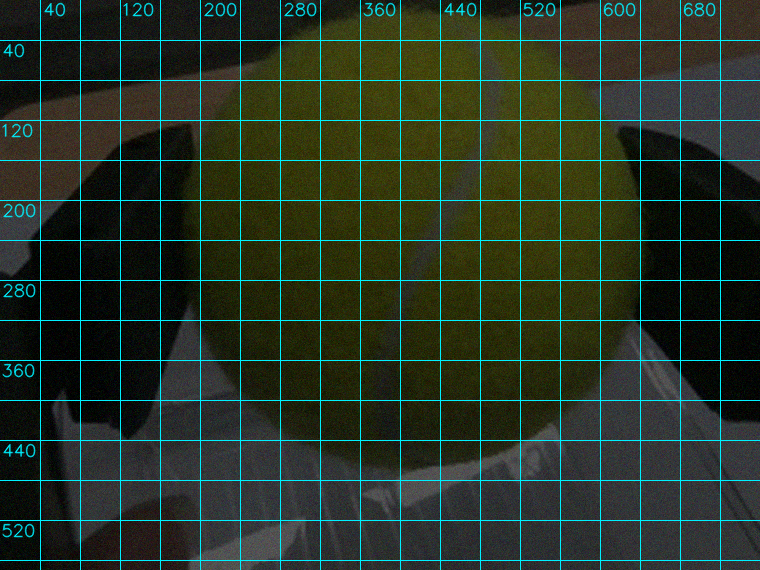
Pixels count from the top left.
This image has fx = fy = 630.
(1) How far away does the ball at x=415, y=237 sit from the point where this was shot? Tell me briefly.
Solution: It's 7.7 cm away.
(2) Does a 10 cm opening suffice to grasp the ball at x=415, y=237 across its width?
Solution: yes
